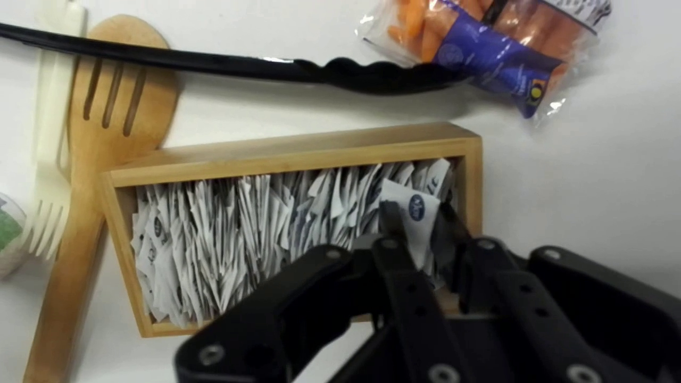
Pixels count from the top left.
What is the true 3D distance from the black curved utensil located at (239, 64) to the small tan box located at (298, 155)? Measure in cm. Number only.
6.0
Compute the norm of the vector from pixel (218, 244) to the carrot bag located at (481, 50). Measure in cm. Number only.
15.1
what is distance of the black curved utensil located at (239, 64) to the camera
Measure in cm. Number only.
19.3
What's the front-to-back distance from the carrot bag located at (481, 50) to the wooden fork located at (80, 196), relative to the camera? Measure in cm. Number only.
5.0
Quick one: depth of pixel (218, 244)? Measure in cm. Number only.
17.1
